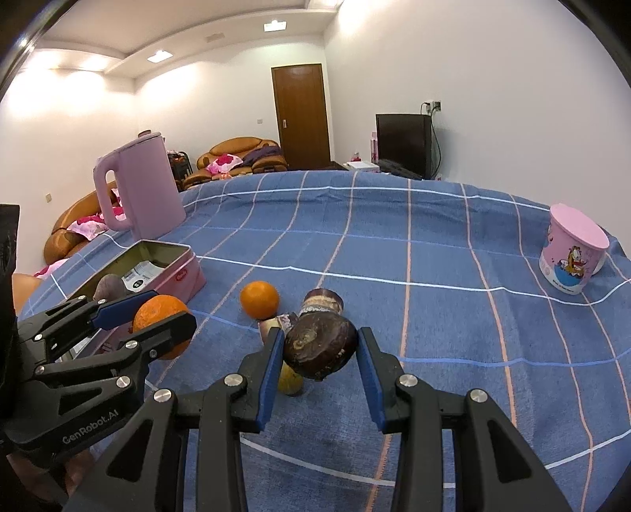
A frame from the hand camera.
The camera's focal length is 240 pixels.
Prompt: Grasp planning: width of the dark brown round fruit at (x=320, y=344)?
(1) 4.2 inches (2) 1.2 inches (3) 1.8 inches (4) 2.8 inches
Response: 2

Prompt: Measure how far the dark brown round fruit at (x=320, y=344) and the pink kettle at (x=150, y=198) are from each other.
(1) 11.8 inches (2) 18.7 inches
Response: 2

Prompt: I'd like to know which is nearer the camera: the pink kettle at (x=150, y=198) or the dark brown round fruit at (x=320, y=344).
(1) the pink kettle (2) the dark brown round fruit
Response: 2

